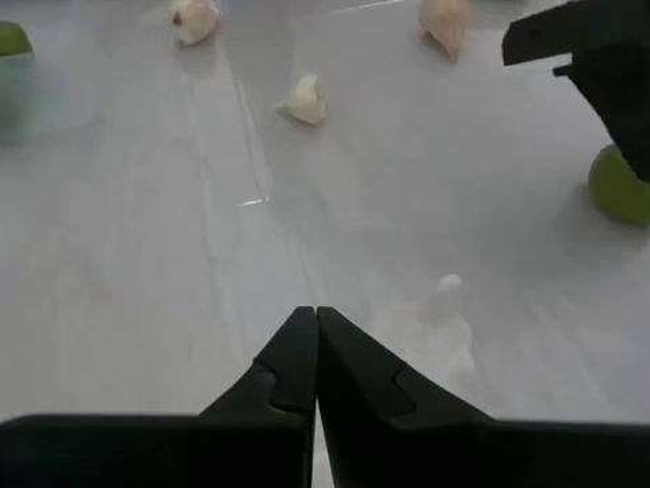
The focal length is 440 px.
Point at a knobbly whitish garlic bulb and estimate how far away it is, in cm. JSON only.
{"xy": [198, 25], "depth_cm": 40.1}
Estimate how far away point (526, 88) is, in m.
0.367
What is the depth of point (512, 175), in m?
0.310
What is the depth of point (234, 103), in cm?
36.6
